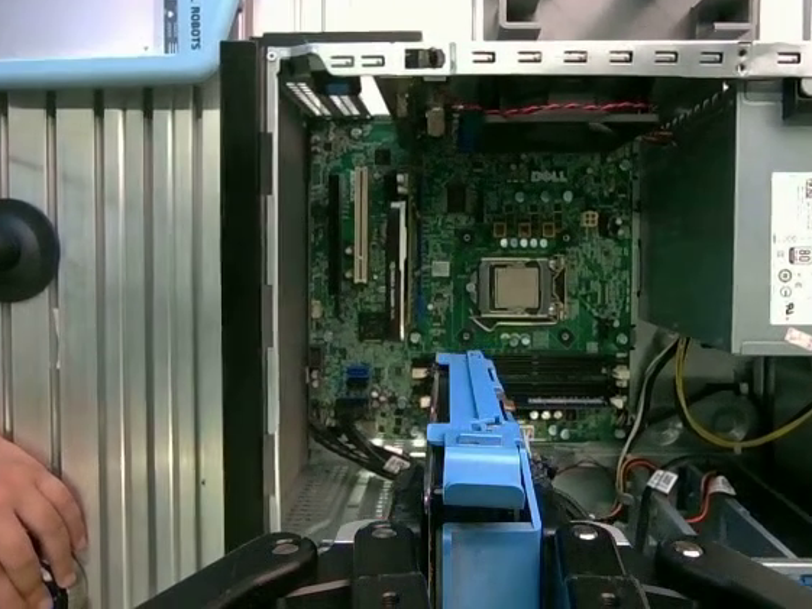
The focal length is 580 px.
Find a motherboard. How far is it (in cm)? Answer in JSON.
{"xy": [449, 246], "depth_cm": 43.4}
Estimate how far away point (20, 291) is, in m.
0.458
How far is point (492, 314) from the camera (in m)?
0.430
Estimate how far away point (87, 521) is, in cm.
46.7
